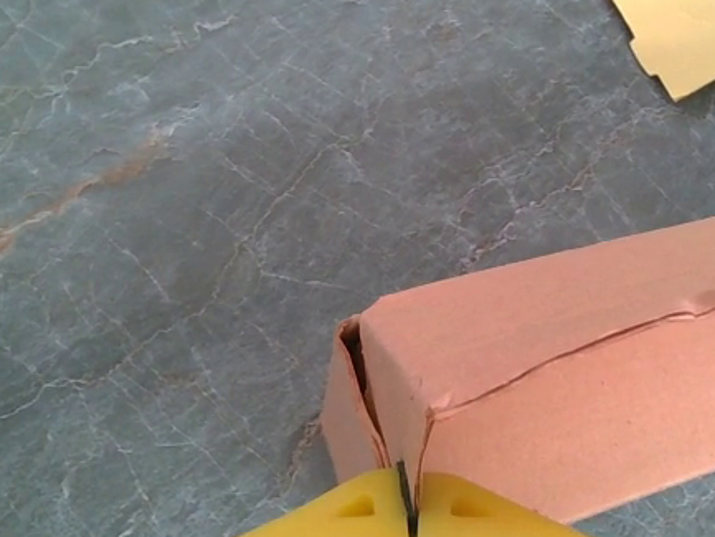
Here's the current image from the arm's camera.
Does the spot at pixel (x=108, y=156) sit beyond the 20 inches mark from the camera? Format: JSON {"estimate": false}
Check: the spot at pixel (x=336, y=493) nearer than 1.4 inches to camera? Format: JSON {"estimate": false}
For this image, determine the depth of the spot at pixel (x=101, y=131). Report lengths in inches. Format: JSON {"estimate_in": 8.6}
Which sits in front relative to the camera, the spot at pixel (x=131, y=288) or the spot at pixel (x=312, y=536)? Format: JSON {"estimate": "spot at pixel (x=312, y=536)"}
